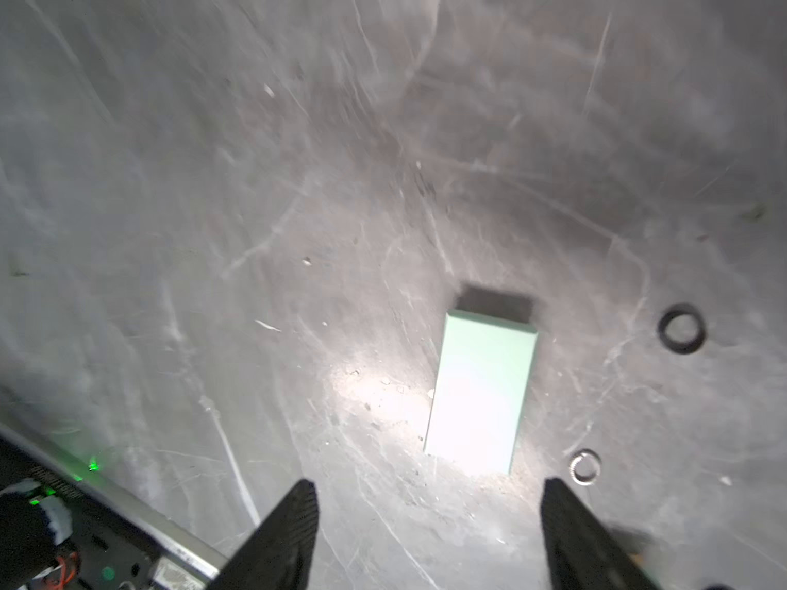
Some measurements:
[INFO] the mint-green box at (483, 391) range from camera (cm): 19.5
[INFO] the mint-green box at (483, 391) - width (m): 0.049
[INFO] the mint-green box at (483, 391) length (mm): 83
